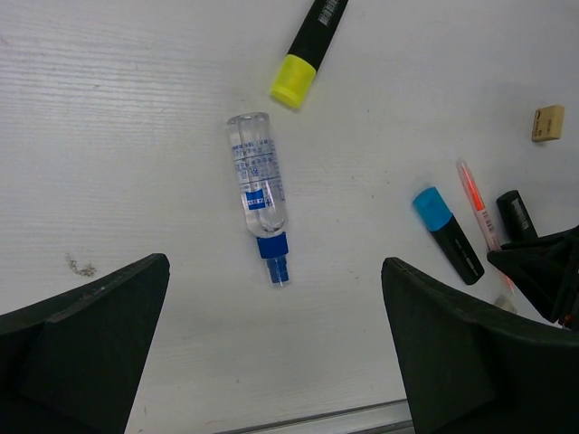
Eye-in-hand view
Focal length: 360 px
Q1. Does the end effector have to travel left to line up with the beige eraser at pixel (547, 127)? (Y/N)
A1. N

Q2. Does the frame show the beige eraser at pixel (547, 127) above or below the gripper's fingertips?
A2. above

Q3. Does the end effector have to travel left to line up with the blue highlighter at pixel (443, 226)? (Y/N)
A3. N

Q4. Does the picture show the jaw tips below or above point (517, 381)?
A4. above

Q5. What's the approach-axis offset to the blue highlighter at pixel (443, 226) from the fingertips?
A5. 11.8 centimeters

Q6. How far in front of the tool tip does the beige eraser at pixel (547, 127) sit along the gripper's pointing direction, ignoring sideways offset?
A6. 21.3 centimeters

